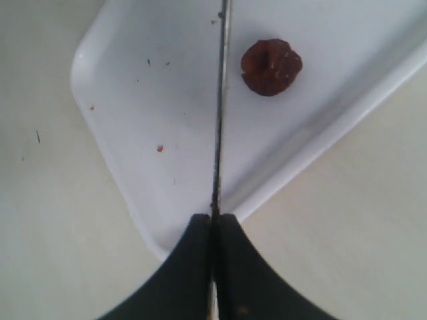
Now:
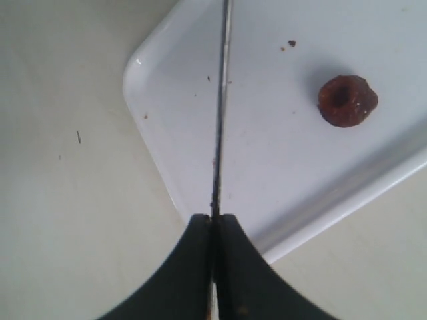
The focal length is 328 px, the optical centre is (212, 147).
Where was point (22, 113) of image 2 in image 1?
out of view
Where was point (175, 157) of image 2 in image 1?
[123, 147]
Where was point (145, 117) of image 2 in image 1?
[92, 108]
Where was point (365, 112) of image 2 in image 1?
[287, 76]
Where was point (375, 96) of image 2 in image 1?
[299, 58]
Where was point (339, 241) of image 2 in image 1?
[277, 215]
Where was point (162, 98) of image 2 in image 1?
[107, 88]
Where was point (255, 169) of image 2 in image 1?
[196, 150]
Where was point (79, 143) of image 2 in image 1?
[38, 143]
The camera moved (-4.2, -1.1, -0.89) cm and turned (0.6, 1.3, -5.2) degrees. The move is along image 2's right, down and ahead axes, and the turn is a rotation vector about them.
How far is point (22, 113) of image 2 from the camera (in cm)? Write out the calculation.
In image 1: out of view, so can't triangulate
Estimated depth ≈ 37.7 cm
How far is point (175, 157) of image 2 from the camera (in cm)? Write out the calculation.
In image 1: (123, 147)
Lens distortion: small
Corrected for the turn = (123, 147) rotated by (-0.6, -1.3, 5.2) degrees = (115, 142)
Parallax in x = 115 − 175 = -60 px
Pixels from centre = 115 − 212 = -97 px
Depth = (focal length × move right − pixels from centre × move ahead) ÷ parallax = (328 × (-4.2) − (-97) × (-0.89)) ÷ (-60) = (-1377.6 − 86.33) ÷ (-60) = -1463.93 ÷ (-60) = 24.4 cm
